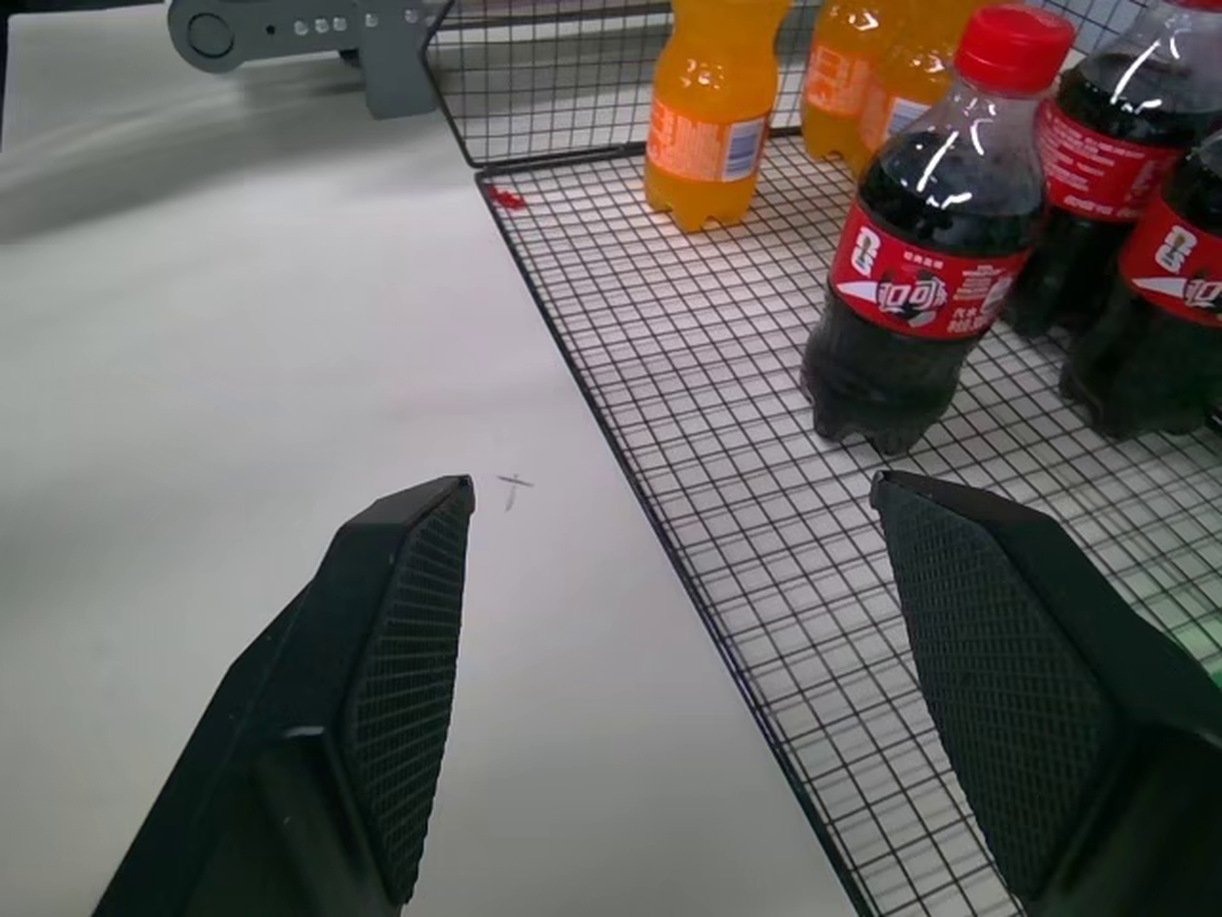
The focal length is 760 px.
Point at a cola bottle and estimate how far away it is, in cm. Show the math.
Position in the image: (948, 209)
Edge pixels: (858, 194), (1023, 258)
Apparent size = √((1023 − 858)² + (258 − 194)²) = 177 px
Physical size ≈ 5.9 cm
Depth = focal length × physical size / apparent size = 760 × 5.9 / 177 = 25.3 cm
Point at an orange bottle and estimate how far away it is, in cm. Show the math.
Position in the image: (718, 75)
Edge pixels: (653, 104), (768, 120)
Apparent size = √((768 − 653)² + (120 − 104)²) = 116 px
Physical size ≈ 5.7 cm
Depth = focal length × physical size / apparent size = 760 × 5.7 / 116 = 37.3 cm
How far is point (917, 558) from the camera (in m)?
0.090
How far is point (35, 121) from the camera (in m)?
0.439
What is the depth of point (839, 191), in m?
0.441
